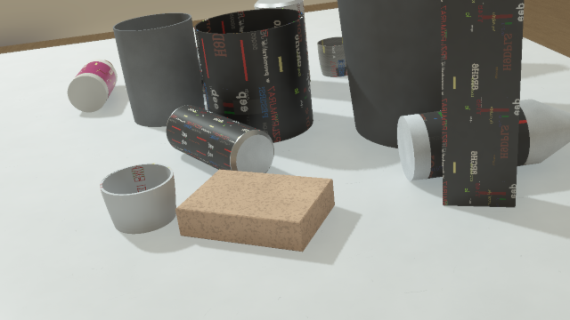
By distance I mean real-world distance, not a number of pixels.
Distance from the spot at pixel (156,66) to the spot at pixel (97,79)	144 mm
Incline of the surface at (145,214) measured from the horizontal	83 deg
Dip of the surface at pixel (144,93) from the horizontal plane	89 deg
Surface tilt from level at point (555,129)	70 deg
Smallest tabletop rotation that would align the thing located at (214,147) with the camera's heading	36 deg
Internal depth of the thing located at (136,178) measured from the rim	32 mm
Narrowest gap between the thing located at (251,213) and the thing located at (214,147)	11 mm
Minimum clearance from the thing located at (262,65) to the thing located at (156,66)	37 mm
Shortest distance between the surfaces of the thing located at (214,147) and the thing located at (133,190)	56 mm
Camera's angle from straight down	66 deg
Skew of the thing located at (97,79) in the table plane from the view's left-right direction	86 deg
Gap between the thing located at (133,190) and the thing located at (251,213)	19 mm
